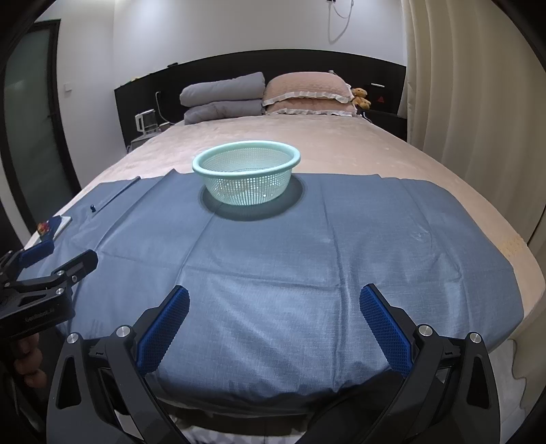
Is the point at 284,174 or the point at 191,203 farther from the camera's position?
the point at 191,203

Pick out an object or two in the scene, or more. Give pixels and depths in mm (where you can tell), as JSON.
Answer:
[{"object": "red-and-gold jewel", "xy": [43, 227]}, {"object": "mint-green mesh basket", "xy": [246, 177]}, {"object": "blue cloth", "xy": [290, 245], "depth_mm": 294}]

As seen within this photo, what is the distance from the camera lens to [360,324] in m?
0.196

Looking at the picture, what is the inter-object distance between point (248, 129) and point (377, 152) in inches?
23.62

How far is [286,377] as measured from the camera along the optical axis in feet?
0.546

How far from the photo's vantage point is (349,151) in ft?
2.027

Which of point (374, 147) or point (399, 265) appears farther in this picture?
point (374, 147)

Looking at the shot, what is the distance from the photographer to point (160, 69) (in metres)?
1.402

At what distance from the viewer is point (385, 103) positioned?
1.519m

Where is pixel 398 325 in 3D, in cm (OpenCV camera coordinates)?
(5.0, 3.9, 6.7)

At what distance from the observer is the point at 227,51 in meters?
1.357

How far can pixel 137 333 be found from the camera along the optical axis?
6.1 cm

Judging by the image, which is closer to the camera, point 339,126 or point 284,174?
point 284,174

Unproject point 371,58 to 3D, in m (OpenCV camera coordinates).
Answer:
(0.893, -1.536, 1.292)

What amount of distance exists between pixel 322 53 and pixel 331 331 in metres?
2.012

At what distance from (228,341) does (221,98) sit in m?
1.525

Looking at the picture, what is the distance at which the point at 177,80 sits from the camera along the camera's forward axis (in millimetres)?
1467

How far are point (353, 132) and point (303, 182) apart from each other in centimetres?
61.4
